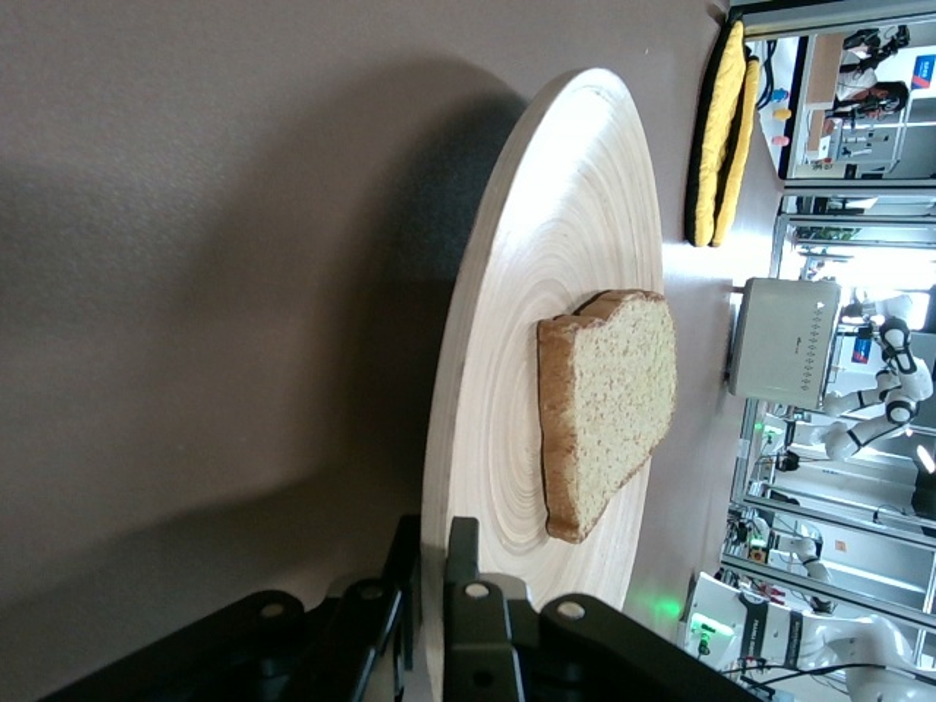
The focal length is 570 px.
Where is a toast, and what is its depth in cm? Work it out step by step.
Pixel: (607, 410)
Edge pixels: (603, 292), (611, 498)
Size in the image = √((611 - 603)² + (498 - 292)²) = 206 px
Actual size ≈ 11.1 cm
Depth = focal length × actual size / size in the image = 570 × 11.1 / 206 = 30.7 cm
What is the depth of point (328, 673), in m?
0.087
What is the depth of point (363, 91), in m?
0.173
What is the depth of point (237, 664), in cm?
9.9
